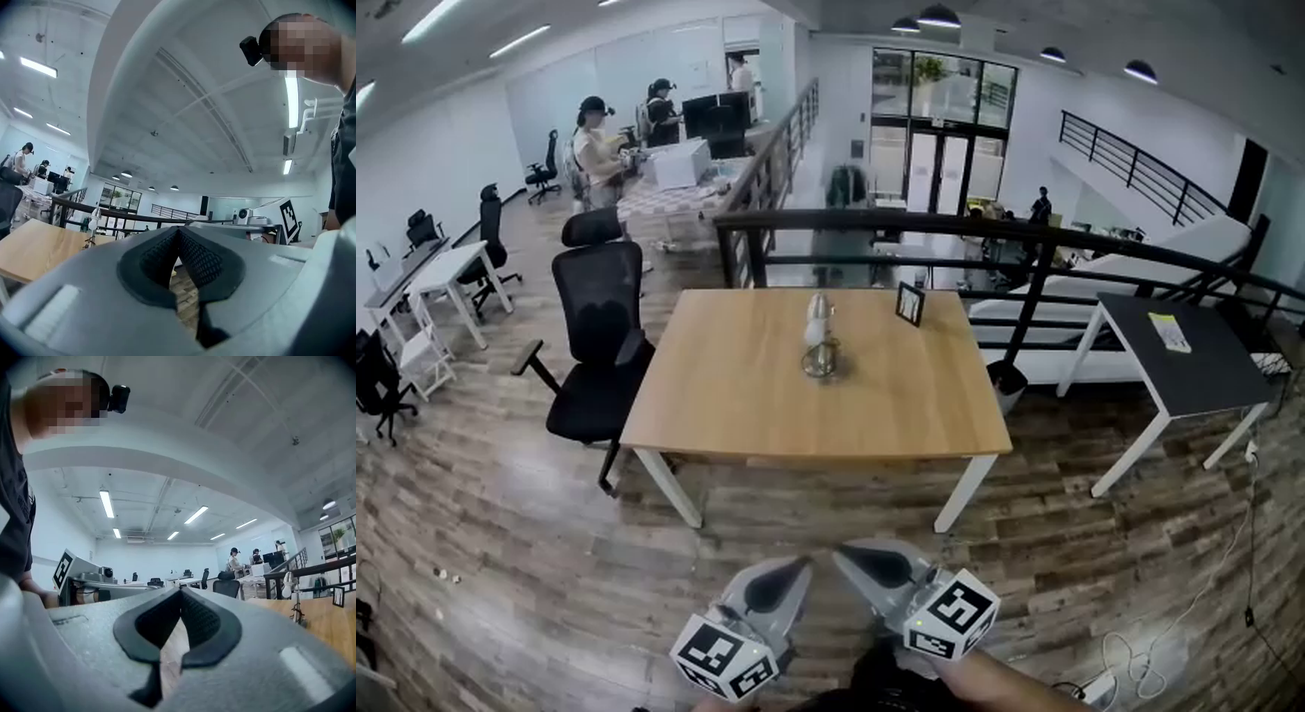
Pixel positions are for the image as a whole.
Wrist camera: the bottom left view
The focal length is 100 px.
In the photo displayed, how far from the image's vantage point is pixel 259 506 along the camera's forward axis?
5.370 feet

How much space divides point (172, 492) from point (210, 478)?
7.681 feet

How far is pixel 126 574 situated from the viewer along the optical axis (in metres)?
4.907

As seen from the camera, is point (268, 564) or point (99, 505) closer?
point (268, 564)

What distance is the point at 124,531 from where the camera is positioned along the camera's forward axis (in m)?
5.249

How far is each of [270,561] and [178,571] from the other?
452.6cm

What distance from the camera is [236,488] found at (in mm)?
1194

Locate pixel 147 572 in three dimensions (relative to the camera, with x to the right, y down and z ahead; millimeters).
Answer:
(-1651, 2046, 5278)

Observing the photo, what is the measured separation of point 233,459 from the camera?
136.6cm

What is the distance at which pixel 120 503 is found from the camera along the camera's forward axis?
3149 mm

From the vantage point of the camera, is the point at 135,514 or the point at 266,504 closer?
the point at 266,504

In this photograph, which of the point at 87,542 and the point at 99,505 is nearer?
the point at 99,505

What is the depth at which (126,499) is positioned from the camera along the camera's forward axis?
9.761 ft

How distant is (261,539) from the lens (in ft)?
14.527

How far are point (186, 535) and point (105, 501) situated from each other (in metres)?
4.814

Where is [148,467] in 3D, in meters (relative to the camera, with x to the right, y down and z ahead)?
(-0.276, -0.612, 0.857)

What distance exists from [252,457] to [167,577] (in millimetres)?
6202
